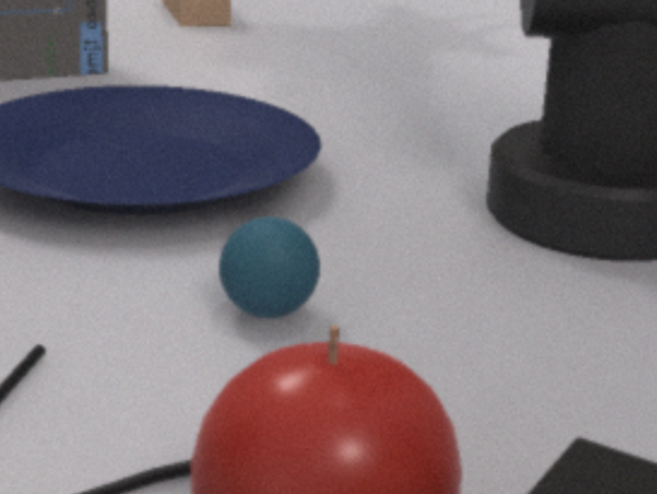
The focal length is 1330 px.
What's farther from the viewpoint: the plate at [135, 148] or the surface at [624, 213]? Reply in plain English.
I'd go with the plate at [135, 148].

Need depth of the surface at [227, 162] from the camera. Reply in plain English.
About 68.2cm from the camera.

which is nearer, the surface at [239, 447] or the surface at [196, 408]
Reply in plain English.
The surface at [239, 447] is in front.

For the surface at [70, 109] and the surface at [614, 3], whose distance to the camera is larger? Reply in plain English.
The farther one is the surface at [70, 109].

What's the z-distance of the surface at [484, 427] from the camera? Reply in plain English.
Approximately 45.9cm.

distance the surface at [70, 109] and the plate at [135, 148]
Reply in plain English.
It's about 5.0cm.

